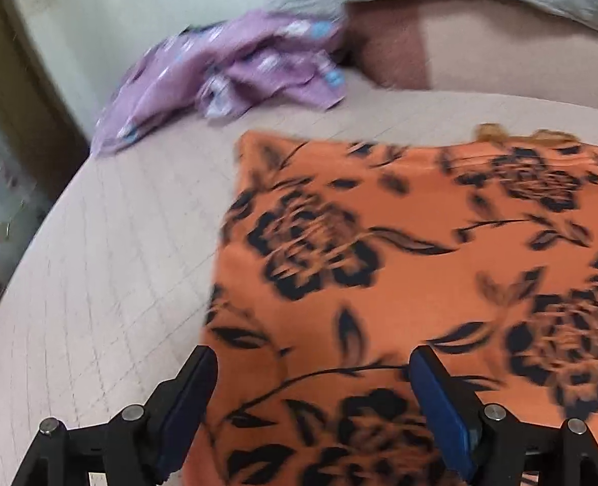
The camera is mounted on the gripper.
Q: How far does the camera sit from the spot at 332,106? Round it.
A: I'd say 0.36 meters.
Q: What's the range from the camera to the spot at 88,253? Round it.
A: The depth is 0.29 meters.
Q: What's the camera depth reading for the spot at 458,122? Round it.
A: The spot at 458,122 sits about 0.31 meters away.
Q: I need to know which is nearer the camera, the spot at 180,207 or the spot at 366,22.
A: Pretty sure it's the spot at 180,207.
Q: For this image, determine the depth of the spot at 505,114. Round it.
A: The depth is 0.31 meters.
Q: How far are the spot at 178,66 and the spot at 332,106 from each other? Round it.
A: I'd say 0.21 meters.
